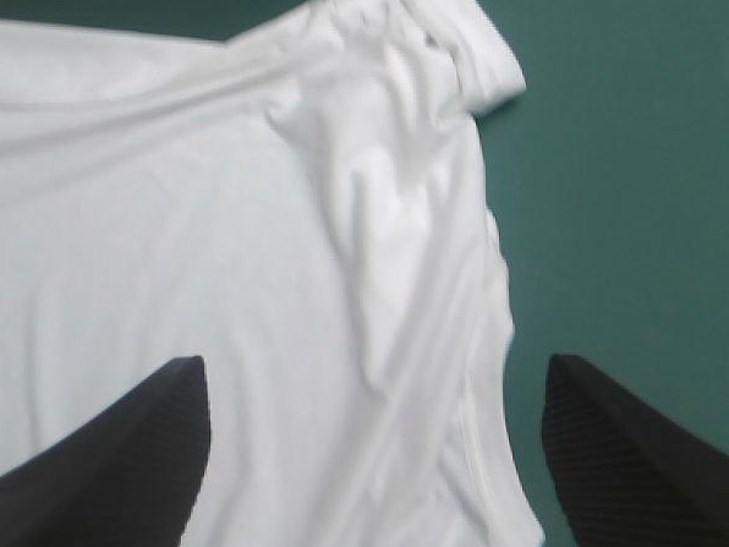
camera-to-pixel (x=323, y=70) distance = 420 mm
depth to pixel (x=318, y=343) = 386 mm
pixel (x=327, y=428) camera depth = 375 mm
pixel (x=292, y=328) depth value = 390 mm
